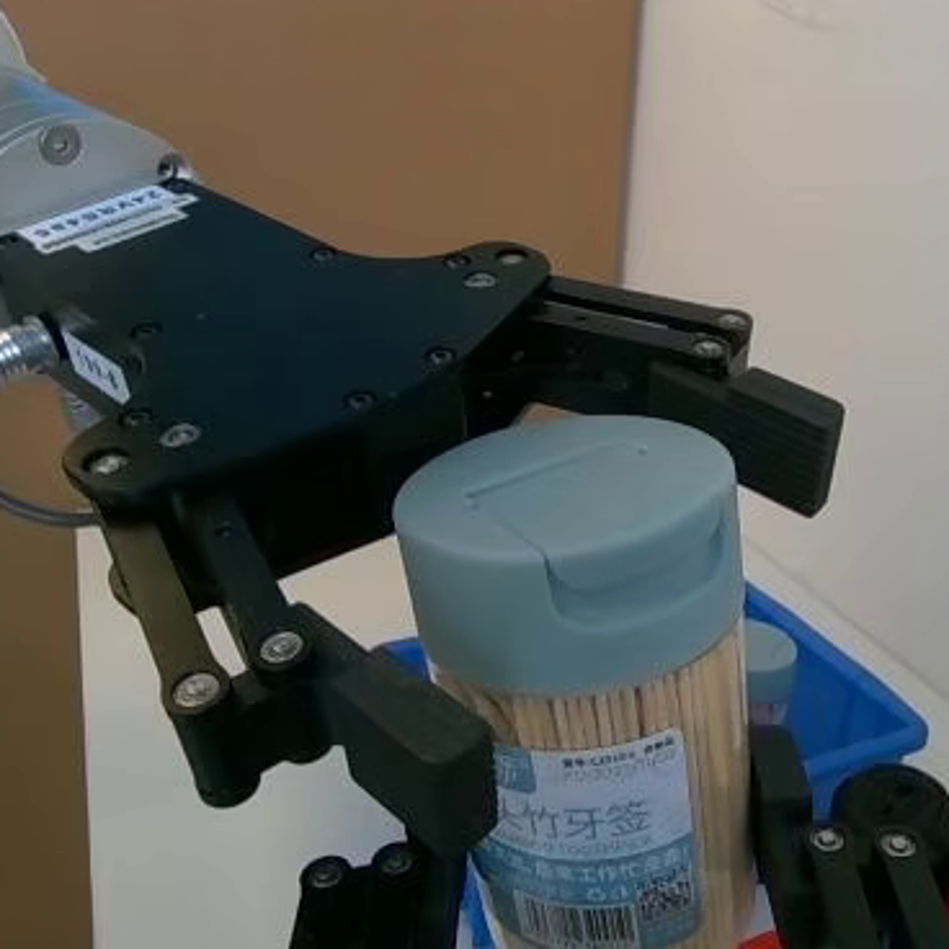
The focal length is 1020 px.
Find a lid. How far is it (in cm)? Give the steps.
Location: (571, 547)
Opposite edges: (409, 583), (738, 528)
Apparent size = √((738 − 409)² + (583 − 528)²) = 334 px
True size ≈ 4.3 cm
Depth = focal length × true size / apparent size = 1020 × 4.3 / 334 = 13.1 cm
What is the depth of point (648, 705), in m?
0.13
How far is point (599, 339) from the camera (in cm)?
17.4
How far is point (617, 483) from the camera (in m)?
0.13
